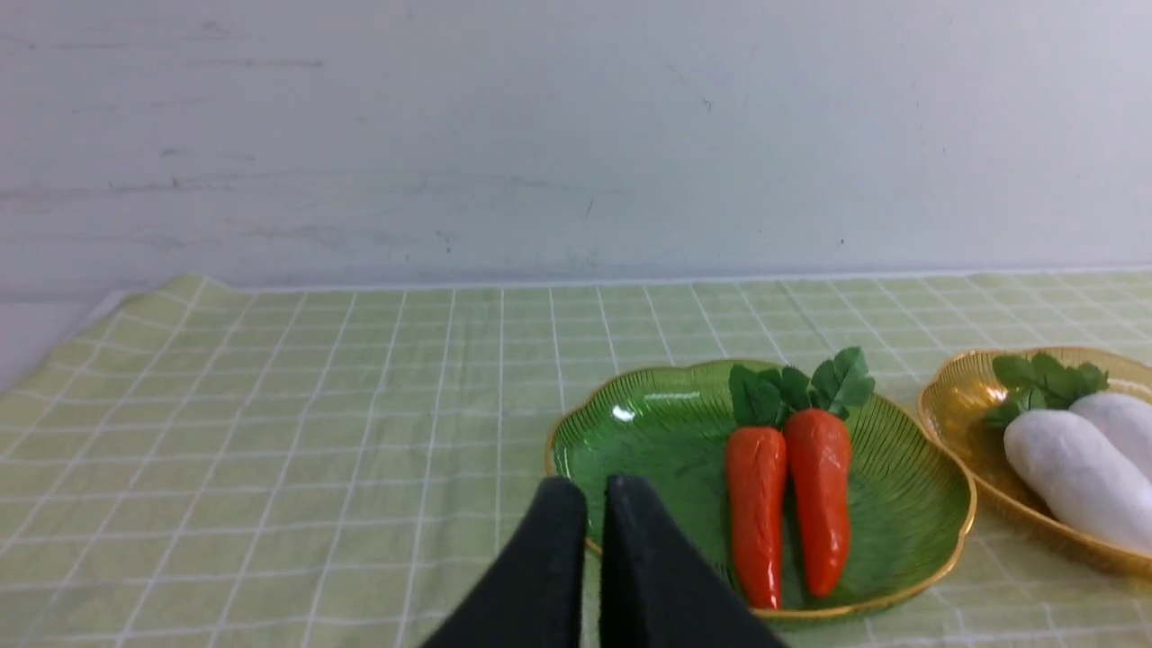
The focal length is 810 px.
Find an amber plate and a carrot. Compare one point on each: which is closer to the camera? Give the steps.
Amber plate: pixel (961, 392), depth: about 58.4 cm
Carrot: pixel (753, 453), depth: about 49.1 cm
Compare the depths: 49.1 < 58.4
Closer to the camera: carrot
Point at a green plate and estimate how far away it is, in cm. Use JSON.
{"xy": [650, 428], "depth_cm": 56.9}
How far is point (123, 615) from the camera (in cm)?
43.0
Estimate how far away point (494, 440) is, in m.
0.574
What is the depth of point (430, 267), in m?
0.819
